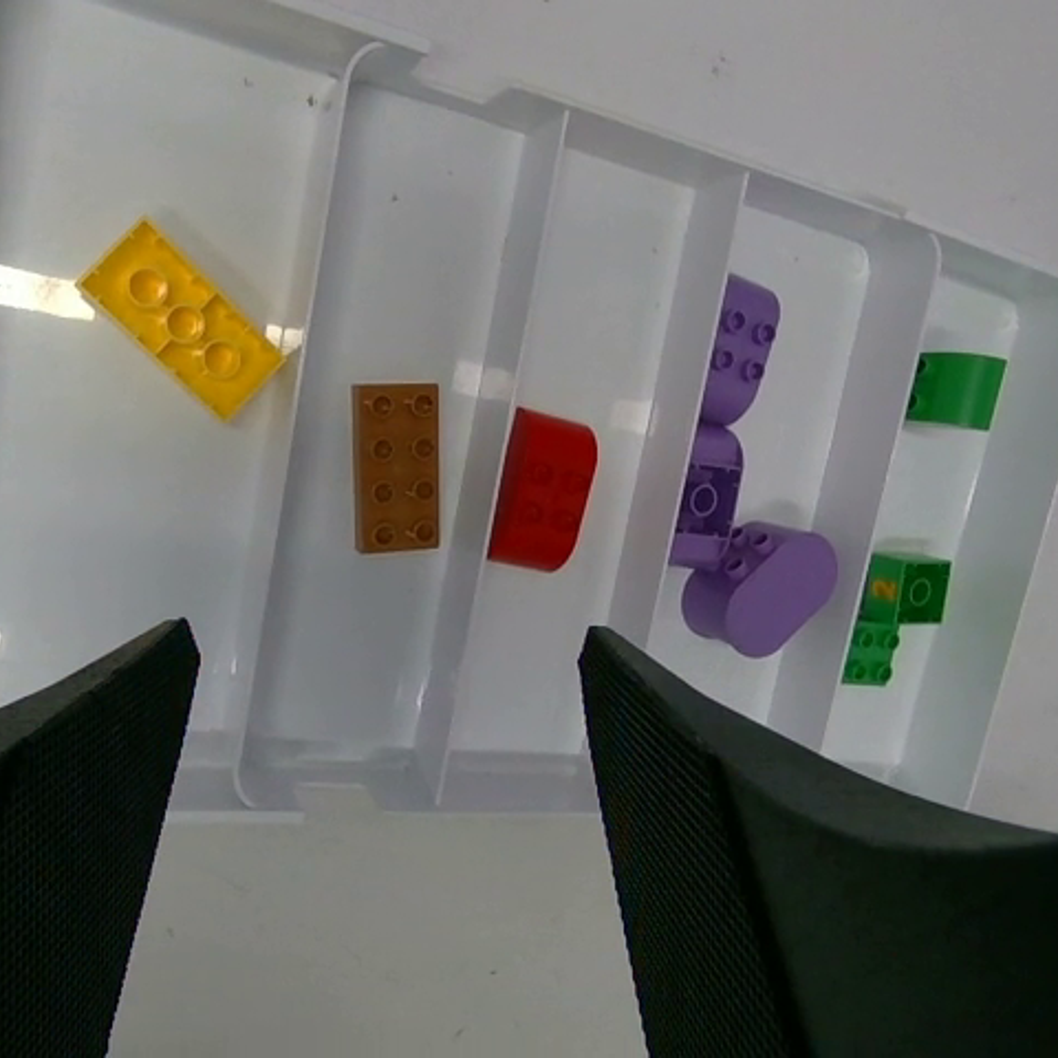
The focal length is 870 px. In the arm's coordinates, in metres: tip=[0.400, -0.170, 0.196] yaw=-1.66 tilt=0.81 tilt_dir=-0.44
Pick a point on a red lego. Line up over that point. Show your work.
Red lego: pixel (549, 461)
Going straight down, the gripper lands at: (239, 519)
Error right in the image ≈ 0.116 m
Error up in the image ≈ 0.020 m
Image right, in the arm's axes = (cos(yaw), sin(yaw)) = (cos(-1.66), sin(-1.66)) = (-0.089, -0.996)
Image up, in the arm's axes = (-sin(yaw), cos(yaw)) = (0.996, -0.089)
Move = error right · image right + error up · image up = 0.116 · (-0.089, -0.996) + 0.020 · (0.996, -0.089) = (0.010, -0.117) m
Target = tip + move = (0.400, -0.170) + (0.010, -0.117) = (0.410, -0.287) m
Distance to move = √(0.010² + (-0.117)²) = 0.117 m
Lined up to begin with (within 0.02 m)? 0.117 ≥ 0.02, so no
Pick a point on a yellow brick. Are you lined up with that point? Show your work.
Yellow brick: pixel (144, 285)
Going straight down, the gripper lands at: (239, 519)
Error right in the image ≈ -0.032 m
Error up in the image ≈ 0.079 m
Image right, in the arm's axes = (cos(yaw), sin(yaw)) = (cos(-1.66), sin(-1.66)) = (-0.089, -0.996)
Image up, in the arm's axes = (-sin(yaw), cos(yaw)) = (0.996, -0.089)
Move = error right · image right + error up · image up = -0.032 · (-0.089, -0.996) + 0.079 · (0.996, -0.089) = (0.082, 0.025) m
Target = tip + move = (0.400, -0.170) + (0.082, 0.025) = (0.482, -0.145) m
Distance to move = √(0.082² + 0.025²) = 0.086 m
Lined up (within 0.02 m)? 0.086 ≥ 0.02, so no
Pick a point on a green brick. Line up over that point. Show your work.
Green brick: pixel (957, 384)
Going straight down, the gripper lands at: (239, 519)
Error right in the image ≈ 0.303 m
Error up in the image ≈ 0.053 m
Image right, in the arm's axes = (cos(yaw), sin(yaw)) = (cos(-1.66), sin(-1.66)) = (-0.089, -0.996)
Image up, in the arm's axes = (-sin(yaw), cos(yaw)) = (0.996, -0.089)
Move = error right · image right + error up · image up = 0.303 · (-0.089, -0.996) + 0.053 · (0.996, -0.089) = (0.026, -0.307) m
Target = tip + move = (0.400, -0.170) + (0.026, -0.307) = (0.426, -0.477) m
Distance to move = √(0.026² + (-0.307)²) = 0.308 m
Lined up to begin with (within 0.02 m)? 0.308 ≥ 0.02, so no
